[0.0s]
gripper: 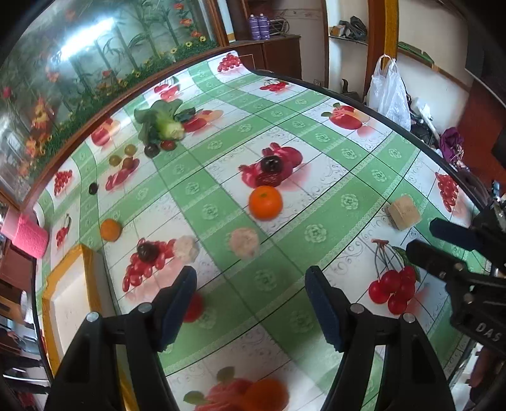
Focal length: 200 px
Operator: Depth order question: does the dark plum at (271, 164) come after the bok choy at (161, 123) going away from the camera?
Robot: no
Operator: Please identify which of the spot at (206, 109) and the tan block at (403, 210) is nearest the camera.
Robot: the tan block at (403, 210)
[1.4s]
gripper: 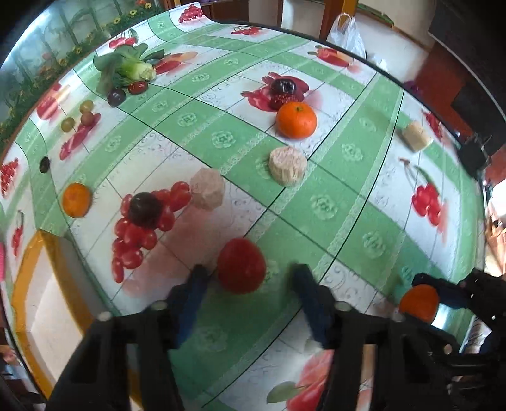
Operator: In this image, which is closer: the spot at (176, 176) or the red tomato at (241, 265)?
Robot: the red tomato at (241, 265)
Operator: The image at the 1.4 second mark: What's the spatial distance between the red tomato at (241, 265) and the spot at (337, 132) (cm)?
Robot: 15.5 cm
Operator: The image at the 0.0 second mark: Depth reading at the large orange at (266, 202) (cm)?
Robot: 18.6 cm
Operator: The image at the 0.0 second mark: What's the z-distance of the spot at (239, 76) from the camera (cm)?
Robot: 43.3 cm
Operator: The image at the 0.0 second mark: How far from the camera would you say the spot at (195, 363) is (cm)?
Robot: 14.0 cm
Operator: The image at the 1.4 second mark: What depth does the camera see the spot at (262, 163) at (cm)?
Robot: 15.1 cm
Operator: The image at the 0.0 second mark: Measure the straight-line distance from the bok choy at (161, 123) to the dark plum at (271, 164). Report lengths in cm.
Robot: 22.5 cm
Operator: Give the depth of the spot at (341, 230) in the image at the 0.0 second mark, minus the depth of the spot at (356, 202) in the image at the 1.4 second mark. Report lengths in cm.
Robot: 4.4 cm
